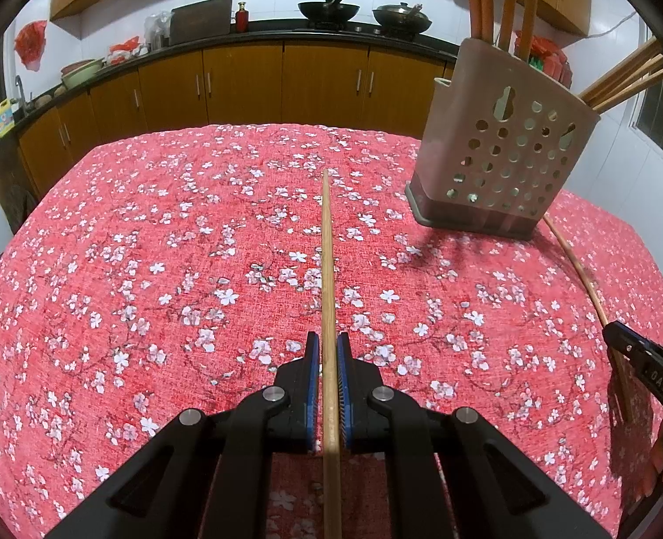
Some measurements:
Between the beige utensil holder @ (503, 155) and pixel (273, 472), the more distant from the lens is the beige utensil holder @ (503, 155).
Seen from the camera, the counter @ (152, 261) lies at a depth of 15.2 cm.
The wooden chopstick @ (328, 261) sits 14.9 cm from the camera.
